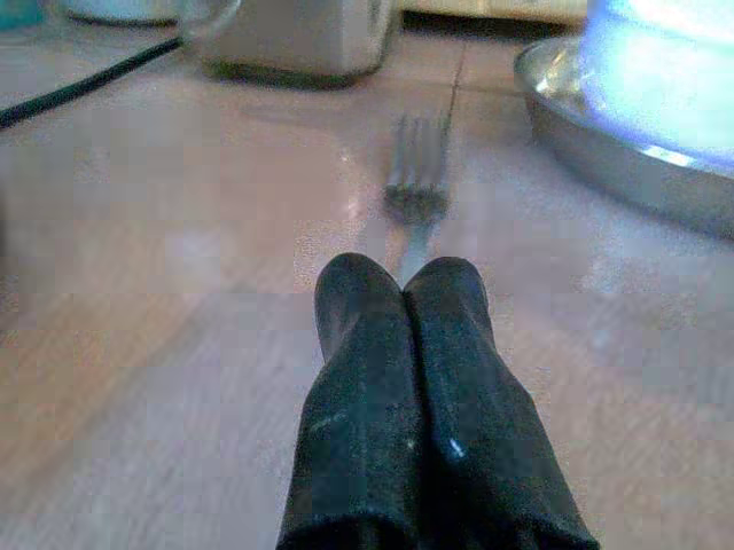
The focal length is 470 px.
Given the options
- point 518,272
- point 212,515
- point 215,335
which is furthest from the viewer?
point 518,272

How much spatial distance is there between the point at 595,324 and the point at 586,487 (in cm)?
5.1

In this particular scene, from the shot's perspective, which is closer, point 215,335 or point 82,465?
point 82,465

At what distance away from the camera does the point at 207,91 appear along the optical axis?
9.37 inches

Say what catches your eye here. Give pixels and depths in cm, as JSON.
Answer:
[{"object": "silver metal fork", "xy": [415, 182], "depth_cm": 18.1}]

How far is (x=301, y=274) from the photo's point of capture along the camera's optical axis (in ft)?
0.458

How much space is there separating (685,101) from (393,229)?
0.314ft

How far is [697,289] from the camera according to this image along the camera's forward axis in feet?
0.484

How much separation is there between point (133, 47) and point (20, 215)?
18.2 cm

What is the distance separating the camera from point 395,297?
3.24 inches

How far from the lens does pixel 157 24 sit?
322mm

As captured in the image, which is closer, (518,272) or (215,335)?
(215,335)

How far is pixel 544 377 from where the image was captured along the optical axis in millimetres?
118

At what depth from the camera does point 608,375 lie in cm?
12.0

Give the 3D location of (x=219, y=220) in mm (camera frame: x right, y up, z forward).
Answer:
(-50, 19, 156)

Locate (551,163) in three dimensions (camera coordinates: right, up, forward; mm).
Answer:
(81, 50, 202)

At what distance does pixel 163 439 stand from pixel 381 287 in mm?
58

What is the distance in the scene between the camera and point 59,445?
3.77 inches
